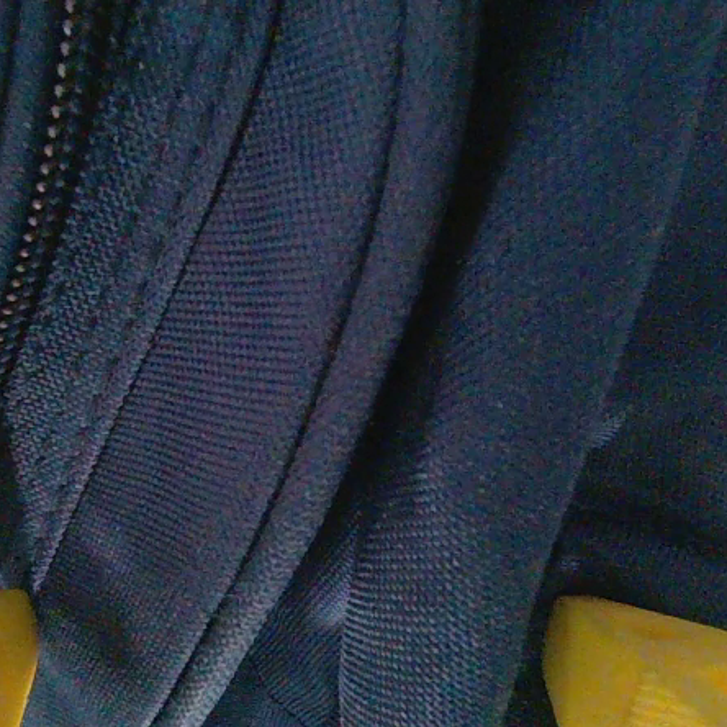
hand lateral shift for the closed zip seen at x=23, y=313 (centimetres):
3.5 left
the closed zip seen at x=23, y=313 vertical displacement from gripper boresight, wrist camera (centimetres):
4.5 up
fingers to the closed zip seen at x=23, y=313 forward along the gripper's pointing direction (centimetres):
0.9
